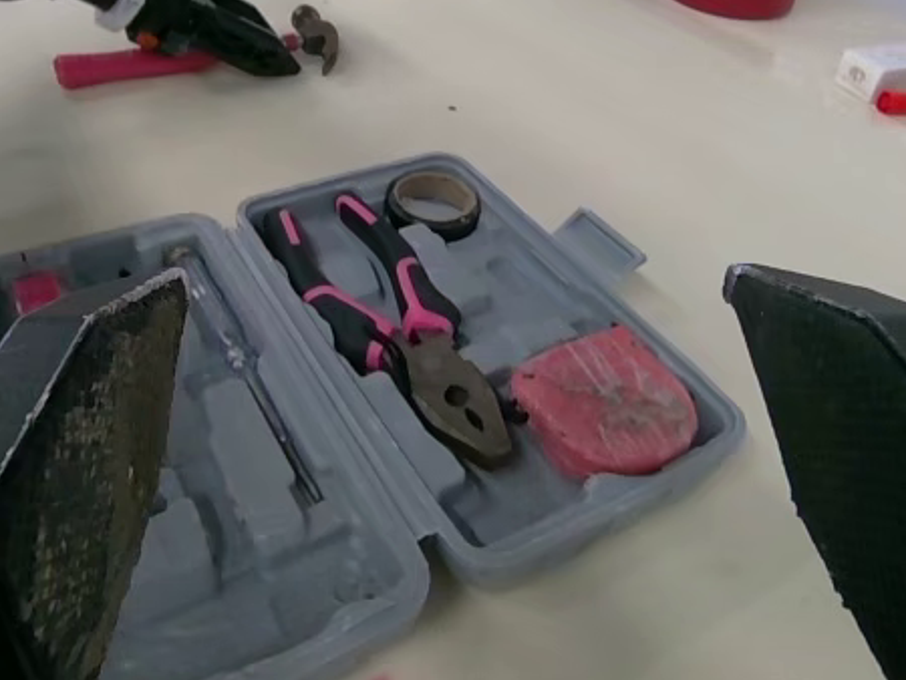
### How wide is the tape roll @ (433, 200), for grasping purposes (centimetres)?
roughly 4 cm

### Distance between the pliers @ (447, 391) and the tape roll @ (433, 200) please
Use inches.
Roughly 5 in.

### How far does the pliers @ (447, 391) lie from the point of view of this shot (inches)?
Depth: 11 in.

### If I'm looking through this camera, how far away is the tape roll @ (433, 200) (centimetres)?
37 cm or so.

